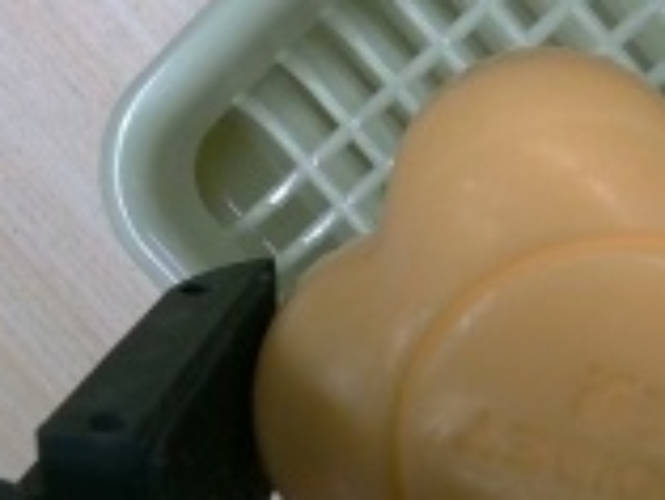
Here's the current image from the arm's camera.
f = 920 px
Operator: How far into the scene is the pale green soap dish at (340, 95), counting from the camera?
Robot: ~0.153 m.
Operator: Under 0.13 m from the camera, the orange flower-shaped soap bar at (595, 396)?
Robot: Yes.
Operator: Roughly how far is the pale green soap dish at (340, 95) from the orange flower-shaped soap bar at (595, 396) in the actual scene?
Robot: ~0.092 m.
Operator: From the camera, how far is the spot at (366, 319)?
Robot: ~0.079 m.
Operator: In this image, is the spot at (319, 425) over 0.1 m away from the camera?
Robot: No.
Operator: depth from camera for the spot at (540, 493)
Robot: ~0.073 m.
